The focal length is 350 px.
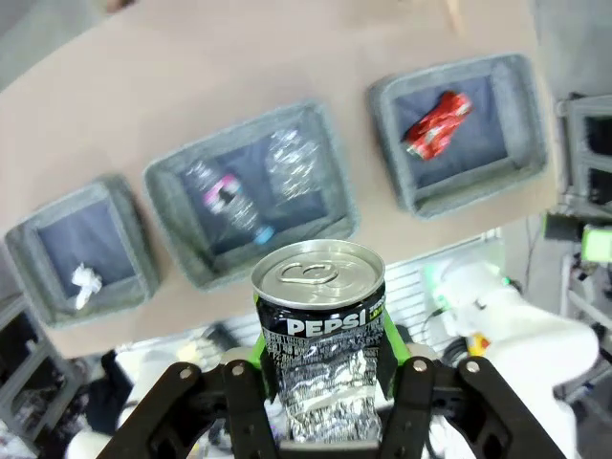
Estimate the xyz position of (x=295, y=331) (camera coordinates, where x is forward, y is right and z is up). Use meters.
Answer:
(0.112, -0.005, -0.032)

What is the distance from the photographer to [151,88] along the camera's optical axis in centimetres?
50.0

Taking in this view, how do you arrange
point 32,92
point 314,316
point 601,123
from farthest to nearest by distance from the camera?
point 601,123, point 32,92, point 314,316

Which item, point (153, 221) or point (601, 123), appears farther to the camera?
point (601, 123)

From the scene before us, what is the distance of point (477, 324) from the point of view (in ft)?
2.153

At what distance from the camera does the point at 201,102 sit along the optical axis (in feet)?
1.695

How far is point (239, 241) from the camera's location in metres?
0.589

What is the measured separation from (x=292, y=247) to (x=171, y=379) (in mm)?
70

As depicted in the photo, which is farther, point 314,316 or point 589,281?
point 589,281

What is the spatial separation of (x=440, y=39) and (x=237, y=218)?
46.1 centimetres

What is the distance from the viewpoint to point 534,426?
2.74 inches

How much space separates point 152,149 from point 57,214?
0.241m

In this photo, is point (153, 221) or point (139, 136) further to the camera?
point (153, 221)

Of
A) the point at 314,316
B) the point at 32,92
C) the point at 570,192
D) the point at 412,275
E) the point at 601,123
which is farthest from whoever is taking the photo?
the point at 570,192

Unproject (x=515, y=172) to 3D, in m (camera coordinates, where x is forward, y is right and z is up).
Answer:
(0.559, 0.381, 0.115)

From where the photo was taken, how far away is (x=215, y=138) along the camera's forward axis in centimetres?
48.4

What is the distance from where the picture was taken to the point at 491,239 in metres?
0.788

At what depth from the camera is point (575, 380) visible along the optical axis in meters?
2.034

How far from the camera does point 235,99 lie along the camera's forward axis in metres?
0.521

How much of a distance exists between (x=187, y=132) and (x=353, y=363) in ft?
1.680

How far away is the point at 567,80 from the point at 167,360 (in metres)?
2.092

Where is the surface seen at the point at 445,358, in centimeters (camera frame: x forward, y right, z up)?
(88.6, 38.1, -34.8)

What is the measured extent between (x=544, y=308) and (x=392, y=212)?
1.776 meters
